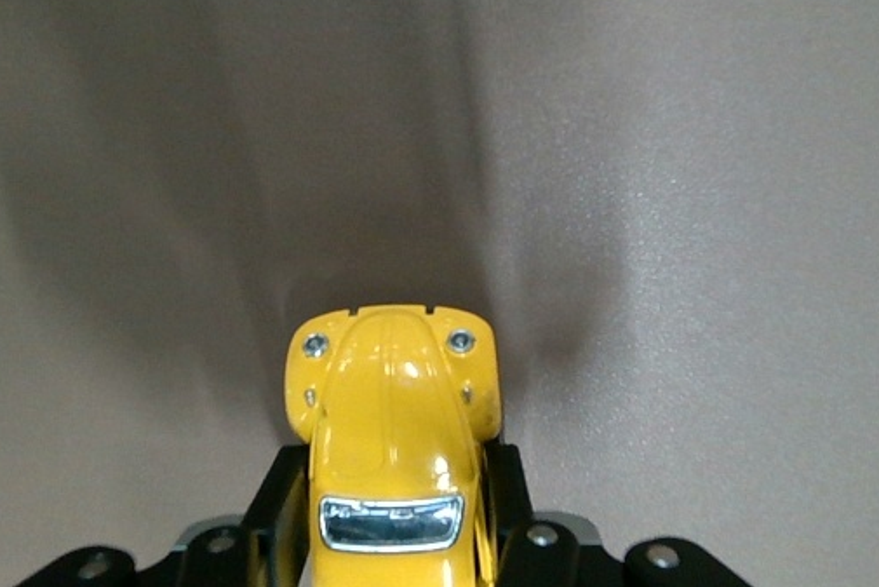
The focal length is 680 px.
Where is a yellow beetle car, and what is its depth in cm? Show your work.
Pixel: (392, 385)
Endpoints: (310, 475), (483, 475)
Apparent size = 483 - 310 = 173 px
Actual size ~ 3.5 cm
Distance from the camera = focal length * actual size / apparent size = 680 * 3.5 / 173 = 13.8 cm
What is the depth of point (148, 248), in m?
0.156
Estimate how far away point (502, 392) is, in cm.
16.1
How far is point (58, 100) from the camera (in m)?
0.149
